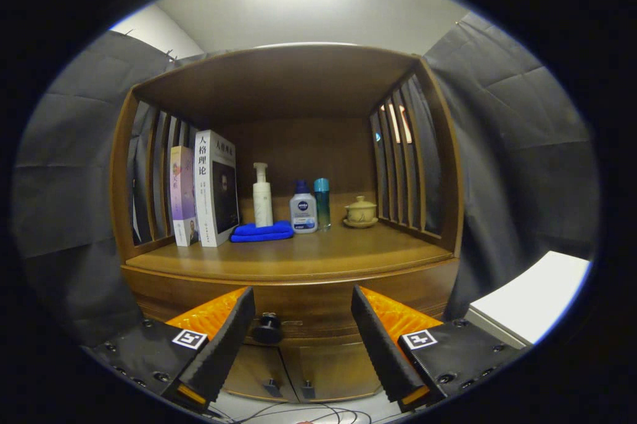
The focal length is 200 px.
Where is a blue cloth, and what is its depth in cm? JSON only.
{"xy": [249, 233], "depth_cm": 41.8}
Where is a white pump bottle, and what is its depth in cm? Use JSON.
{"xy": [263, 199], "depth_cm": 48.2}
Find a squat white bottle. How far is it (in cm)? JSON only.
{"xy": [304, 201], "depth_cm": 46.7}
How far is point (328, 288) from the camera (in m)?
0.225
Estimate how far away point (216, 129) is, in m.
0.562
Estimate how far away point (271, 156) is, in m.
0.577
